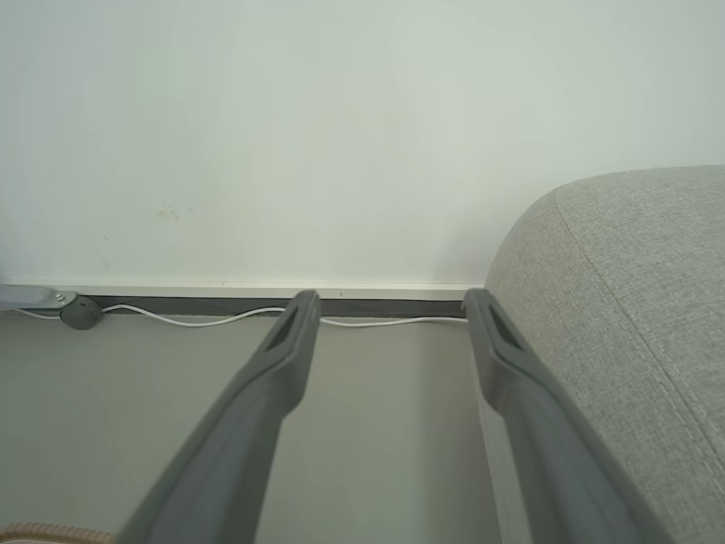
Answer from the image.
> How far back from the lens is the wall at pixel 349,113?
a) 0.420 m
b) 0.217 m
a) 0.420 m
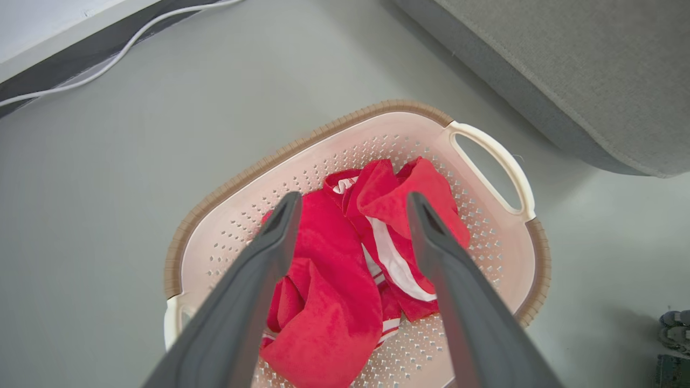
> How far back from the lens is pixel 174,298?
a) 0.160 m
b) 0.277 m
a) 0.160 m
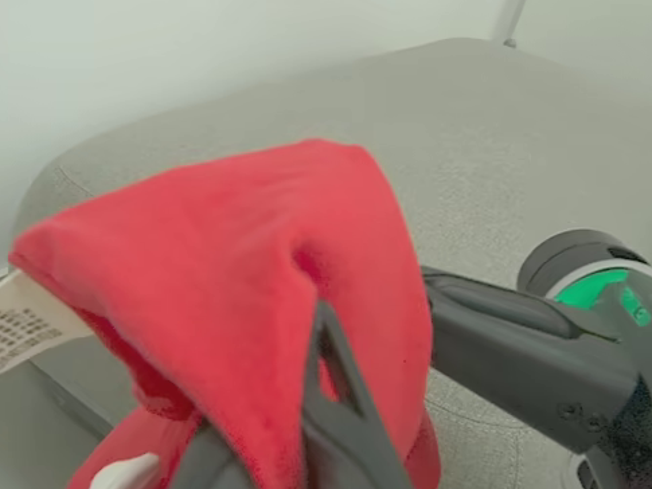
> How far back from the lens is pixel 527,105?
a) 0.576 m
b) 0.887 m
b) 0.887 m
